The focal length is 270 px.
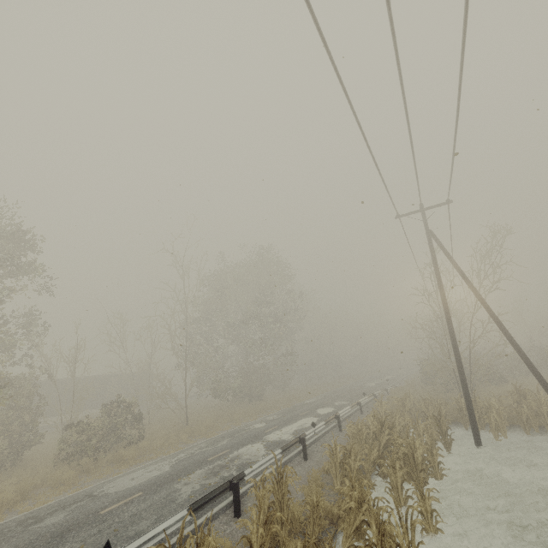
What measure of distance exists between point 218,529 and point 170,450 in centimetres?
1067

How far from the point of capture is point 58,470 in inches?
532

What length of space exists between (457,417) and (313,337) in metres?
34.9

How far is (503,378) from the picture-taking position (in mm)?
25266

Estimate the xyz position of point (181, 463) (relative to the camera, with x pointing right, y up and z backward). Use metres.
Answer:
(-4.54, -9.27, -13.39)

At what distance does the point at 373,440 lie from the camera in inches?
472

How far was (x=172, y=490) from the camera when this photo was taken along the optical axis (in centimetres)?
1040

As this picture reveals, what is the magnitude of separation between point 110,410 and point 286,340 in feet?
71.3

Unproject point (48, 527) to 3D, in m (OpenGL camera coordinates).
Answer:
(-7.16, -8.03, -8.70)

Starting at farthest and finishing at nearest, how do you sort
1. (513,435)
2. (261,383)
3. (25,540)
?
(261,383), (513,435), (25,540)

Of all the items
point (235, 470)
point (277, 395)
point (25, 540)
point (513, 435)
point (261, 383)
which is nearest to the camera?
point (25, 540)

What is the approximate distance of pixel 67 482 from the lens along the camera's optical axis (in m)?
13.0

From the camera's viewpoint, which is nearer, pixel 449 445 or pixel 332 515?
pixel 332 515

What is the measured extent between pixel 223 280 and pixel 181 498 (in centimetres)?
2325

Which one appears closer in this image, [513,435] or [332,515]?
[332,515]

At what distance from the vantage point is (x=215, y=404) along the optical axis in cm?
3300

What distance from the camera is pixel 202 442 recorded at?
57.2 ft

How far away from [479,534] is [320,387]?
34.8m

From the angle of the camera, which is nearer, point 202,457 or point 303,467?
point 303,467

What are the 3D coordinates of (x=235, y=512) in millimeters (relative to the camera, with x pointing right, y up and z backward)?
(-1212, -7418, -8523)

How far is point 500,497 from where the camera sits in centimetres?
880
